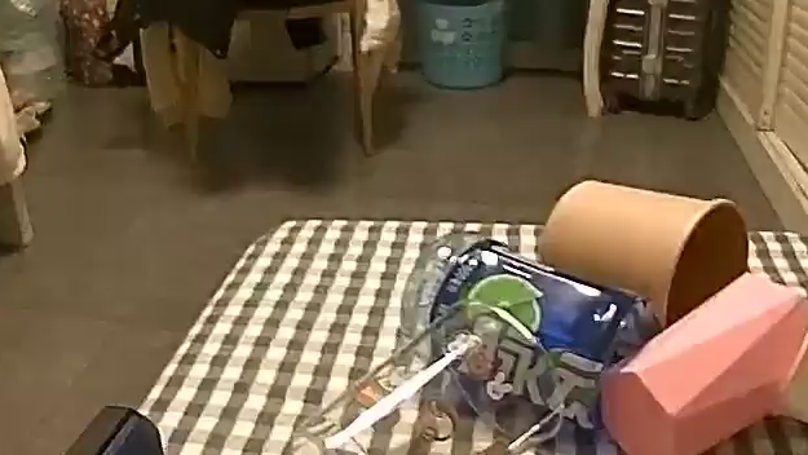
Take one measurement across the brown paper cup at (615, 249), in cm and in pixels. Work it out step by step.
Real span: about 11.5 cm
Edges: (541, 237), (745, 270)
Apparent span = sqrt((745 - 541)^2 + (270 - 237)^2) = 207 px
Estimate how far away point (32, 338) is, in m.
1.224
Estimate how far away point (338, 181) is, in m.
1.888
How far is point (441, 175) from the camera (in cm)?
195.0
